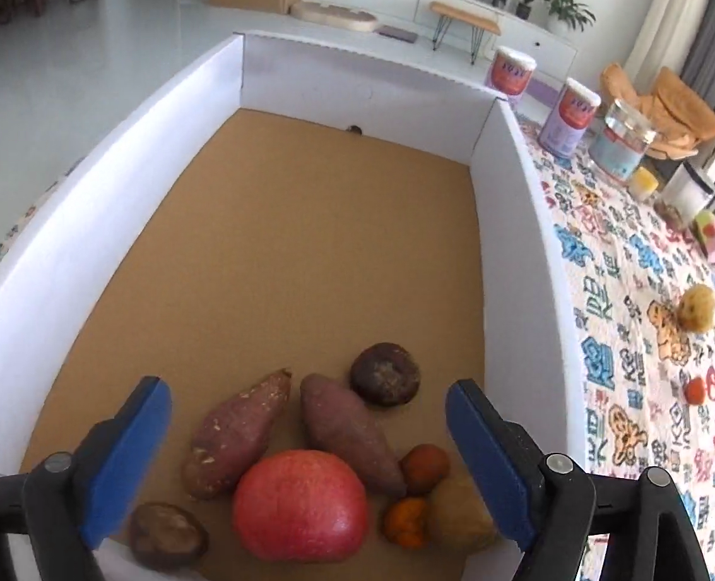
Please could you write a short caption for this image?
A gripper hovers over colourful produce gathered at one end of a cardboard box.
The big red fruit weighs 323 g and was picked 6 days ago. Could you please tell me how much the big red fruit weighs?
The big red fruit weighs 323 g.
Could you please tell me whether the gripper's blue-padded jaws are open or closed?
They are open.
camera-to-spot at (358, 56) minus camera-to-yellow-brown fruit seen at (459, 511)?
The difference in camera distance, the spot at (358, 56) minus the yellow-brown fruit seen at (459, 511), is 182 millimeters.
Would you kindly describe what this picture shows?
A gripper with two blue-padded fingers reaches into a white-walled cardboard box holding assorted produce, with a patterned cloth and several containers to the right.
